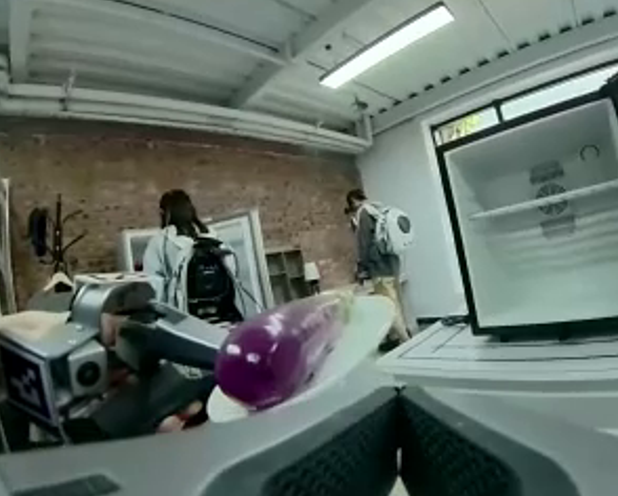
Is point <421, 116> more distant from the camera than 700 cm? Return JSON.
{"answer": false}

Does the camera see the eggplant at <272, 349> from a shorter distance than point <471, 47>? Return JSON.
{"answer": true}

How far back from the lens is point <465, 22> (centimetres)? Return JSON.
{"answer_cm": 218.8}

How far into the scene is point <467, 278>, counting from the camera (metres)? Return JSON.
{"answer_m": 0.647}

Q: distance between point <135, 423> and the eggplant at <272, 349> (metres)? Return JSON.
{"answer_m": 0.138}

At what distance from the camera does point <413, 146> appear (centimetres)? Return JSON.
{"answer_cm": 371.4}

